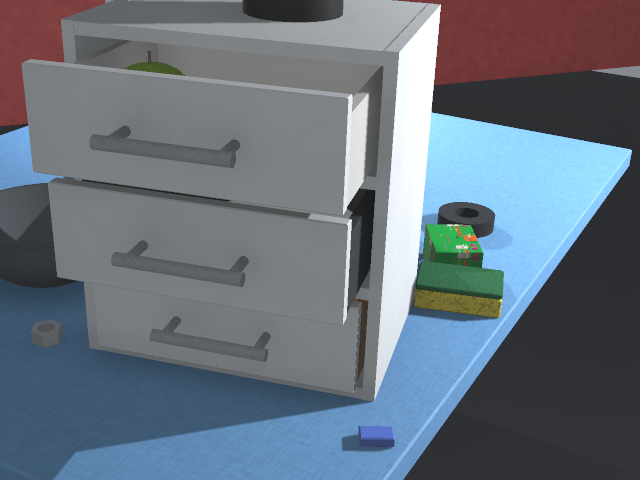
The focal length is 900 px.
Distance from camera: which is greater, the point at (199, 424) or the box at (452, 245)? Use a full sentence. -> Out of the point at (199, 424) and the box at (452, 245), the one further from the camera is the box at (452, 245).
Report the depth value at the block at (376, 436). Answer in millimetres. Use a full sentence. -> From where the picture was taken, the block at (376, 436) is about 737 mm away.
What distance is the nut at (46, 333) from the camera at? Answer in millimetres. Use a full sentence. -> The z-distance from the camera to the nut at (46, 333) is 855 mm.
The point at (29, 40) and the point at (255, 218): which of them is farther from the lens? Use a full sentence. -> Of the point at (29, 40) and the point at (255, 218), the one with the larger depth is the point at (29, 40).
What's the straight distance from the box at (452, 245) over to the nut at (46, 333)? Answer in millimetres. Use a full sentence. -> The estimated distance from the nut at (46, 333) to the box at (452, 245) is 441 mm.
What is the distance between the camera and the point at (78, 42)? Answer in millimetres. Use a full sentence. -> The camera sees the point at (78, 42) at a depth of 738 mm.
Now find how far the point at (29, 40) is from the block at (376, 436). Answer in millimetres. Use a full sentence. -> As the crow flies, the block at (376, 436) to the point at (29, 40) is 3518 mm.
